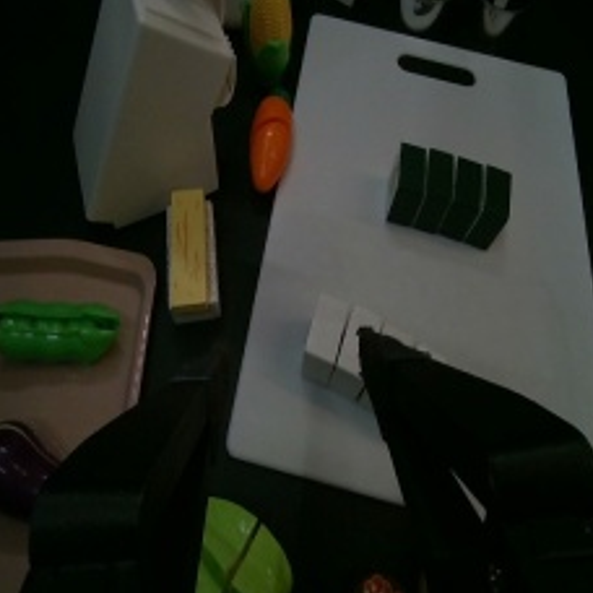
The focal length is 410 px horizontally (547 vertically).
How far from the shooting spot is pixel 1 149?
14.42 inches

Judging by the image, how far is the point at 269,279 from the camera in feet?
1.113

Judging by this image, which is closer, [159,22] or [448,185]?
[159,22]

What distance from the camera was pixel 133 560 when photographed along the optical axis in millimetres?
68

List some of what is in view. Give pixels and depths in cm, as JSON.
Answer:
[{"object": "orange vegetable", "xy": [269, 144], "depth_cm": 34.8}, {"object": "dark sushi roll", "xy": [453, 191], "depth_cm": 32.8}, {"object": "pink tray", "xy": [32, 282], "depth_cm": 32.8}, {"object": "butter stick", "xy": [193, 250], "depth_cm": 30.9}, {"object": "pea pod", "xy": [53, 329], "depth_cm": 29.2}, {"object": "white cutting board", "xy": [487, 321], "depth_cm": 33.9}]

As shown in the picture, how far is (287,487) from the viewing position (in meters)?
0.292

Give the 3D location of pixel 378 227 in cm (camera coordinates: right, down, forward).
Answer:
(7.2, -4.6, 36.1)

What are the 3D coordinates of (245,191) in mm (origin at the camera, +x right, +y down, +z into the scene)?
(-46, -71, 365)

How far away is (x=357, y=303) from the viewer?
0.338m

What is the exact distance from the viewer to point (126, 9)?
261mm

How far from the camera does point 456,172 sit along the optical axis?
0.332m

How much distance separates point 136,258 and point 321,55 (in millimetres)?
245

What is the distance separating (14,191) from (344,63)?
1.076 ft

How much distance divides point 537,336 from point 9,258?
435mm

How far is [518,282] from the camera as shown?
0.353 m

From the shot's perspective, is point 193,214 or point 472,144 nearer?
point 193,214

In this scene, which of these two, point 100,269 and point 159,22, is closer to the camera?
point 159,22

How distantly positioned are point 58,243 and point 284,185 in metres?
0.194
